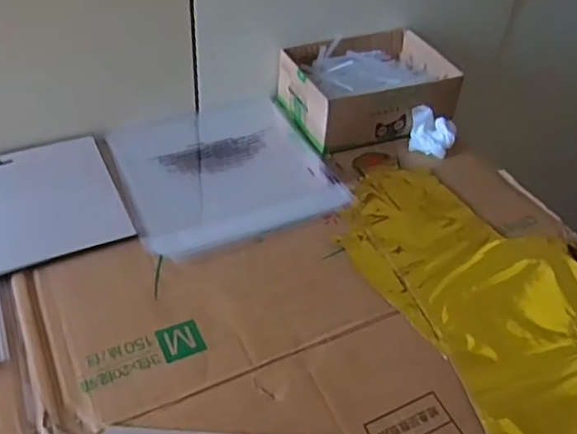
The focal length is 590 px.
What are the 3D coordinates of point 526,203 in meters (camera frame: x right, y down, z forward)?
(0.261, -0.015, 0.644)

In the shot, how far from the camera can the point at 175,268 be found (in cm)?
53.6

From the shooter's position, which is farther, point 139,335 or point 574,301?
point 574,301

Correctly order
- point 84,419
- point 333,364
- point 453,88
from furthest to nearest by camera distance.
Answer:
point 453,88, point 333,364, point 84,419

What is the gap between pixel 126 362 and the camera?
465 millimetres

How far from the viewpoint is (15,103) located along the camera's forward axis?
2.212 ft

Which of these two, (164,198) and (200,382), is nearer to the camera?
(200,382)

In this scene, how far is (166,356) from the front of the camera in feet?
1.544

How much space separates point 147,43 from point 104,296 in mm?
342

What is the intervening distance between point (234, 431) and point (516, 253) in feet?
1.051

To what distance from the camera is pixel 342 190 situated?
2.050ft

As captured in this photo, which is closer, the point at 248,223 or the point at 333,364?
the point at 333,364

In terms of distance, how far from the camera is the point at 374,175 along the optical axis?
645 mm

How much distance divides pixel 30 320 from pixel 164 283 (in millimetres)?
111

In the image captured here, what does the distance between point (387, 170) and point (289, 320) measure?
0.765 ft

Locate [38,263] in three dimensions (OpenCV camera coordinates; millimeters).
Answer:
(-223, 42, 530)

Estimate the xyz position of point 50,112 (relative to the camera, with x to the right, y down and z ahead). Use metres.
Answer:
(-0.277, -0.122, 0.692)

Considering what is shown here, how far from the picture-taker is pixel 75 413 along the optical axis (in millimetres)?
432

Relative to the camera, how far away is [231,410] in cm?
44.4

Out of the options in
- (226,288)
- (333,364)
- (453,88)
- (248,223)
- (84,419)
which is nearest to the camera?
(84,419)

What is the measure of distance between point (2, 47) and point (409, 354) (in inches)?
21.40

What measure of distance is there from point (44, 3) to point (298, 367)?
1.641 ft

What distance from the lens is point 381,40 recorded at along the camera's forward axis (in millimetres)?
757
